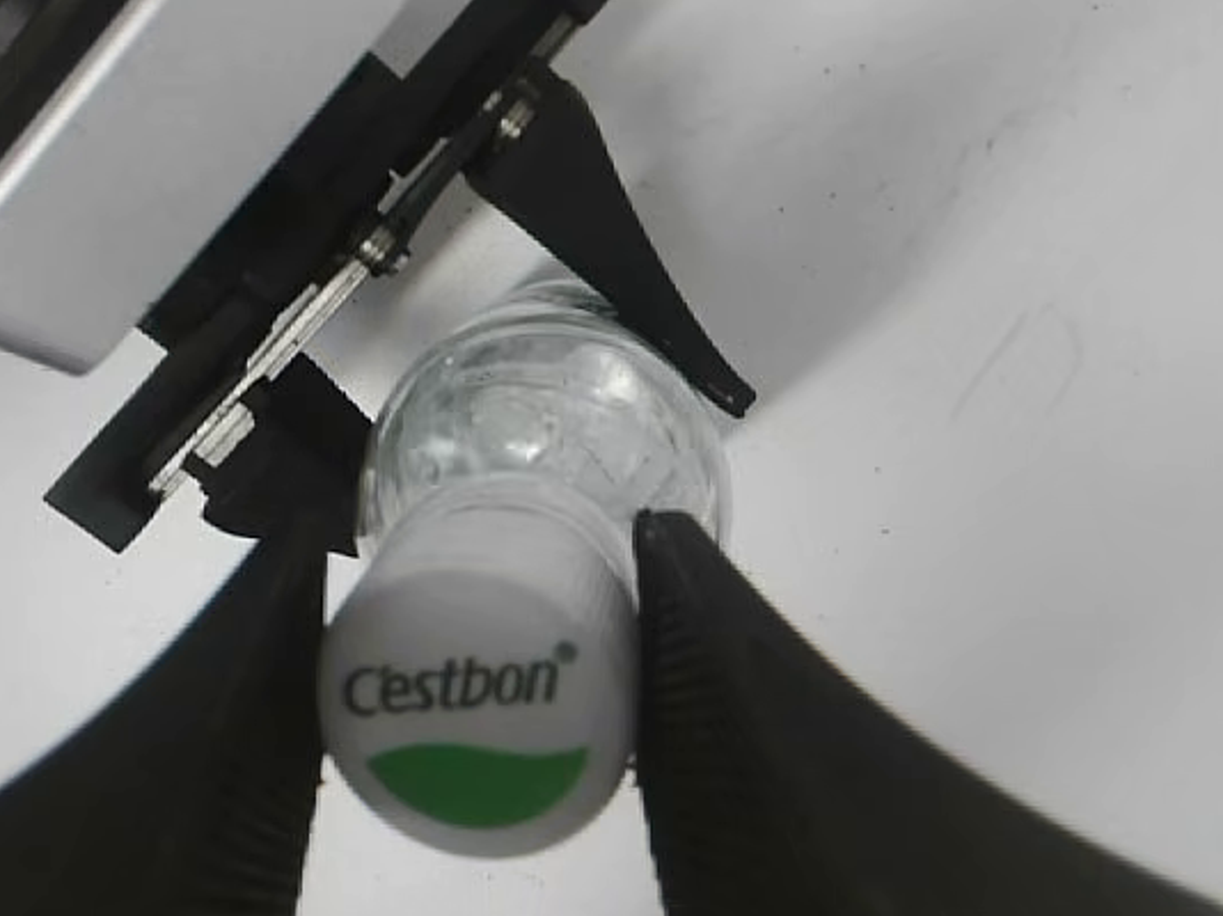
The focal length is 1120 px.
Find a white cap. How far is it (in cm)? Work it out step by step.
Position in the image: (477, 692)
Opposite edges: (477, 479), (477, 855)
Span in the image = 855 - 479 = 376 px
True span ≈ 3.7 cm
Distance from the camera = focal length * true span / span in the image = 1120 * 3.7 / 376 = 11.0 cm
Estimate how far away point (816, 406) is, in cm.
27.2
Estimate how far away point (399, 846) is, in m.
0.31
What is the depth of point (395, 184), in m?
0.21
